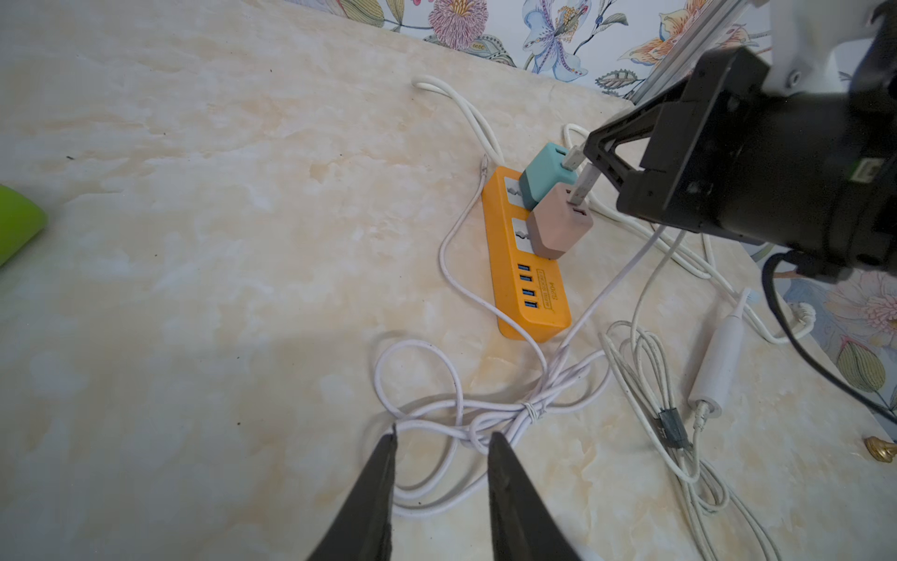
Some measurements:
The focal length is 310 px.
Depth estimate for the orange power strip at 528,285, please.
24.5 centimeters
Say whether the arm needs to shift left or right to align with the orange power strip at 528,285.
Right
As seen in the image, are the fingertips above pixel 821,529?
Yes
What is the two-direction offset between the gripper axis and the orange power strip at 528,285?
6.5 centimeters right, then 3.0 centimeters down
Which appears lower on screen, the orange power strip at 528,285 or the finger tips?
The finger tips
